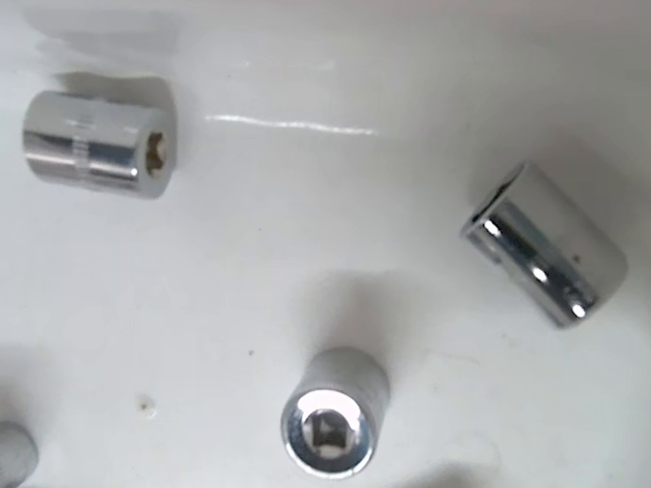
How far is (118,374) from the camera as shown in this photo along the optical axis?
155 millimetres

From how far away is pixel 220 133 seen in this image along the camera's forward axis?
13.7 centimetres

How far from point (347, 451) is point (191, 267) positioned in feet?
0.171

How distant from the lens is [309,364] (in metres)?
0.142

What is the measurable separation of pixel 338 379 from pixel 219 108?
0.184 ft

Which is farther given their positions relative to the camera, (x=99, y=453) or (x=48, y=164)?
(x=99, y=453)

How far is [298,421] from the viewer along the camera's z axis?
0.411 ft

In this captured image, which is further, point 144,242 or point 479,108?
point 144,242

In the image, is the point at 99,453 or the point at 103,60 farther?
the point at 99,453

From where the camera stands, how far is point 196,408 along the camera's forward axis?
151mm

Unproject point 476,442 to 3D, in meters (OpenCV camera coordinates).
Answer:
(0.032, 0.041, 0.137)

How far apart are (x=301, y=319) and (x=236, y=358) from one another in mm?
19

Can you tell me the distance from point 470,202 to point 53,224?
0.310 feet

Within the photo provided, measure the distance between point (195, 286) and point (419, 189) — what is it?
54 mm

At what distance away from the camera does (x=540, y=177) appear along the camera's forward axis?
11.5cm

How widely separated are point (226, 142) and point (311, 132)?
0.060 ft

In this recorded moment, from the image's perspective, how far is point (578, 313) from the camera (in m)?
0.113

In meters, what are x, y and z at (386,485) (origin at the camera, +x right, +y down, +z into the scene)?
(0.014, 0.052, 0.144)

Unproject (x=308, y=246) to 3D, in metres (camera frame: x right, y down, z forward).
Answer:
(-0.004, 0.001, 0.137)

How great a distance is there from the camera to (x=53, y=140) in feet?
0.426

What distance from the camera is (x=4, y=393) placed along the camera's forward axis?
163 mm
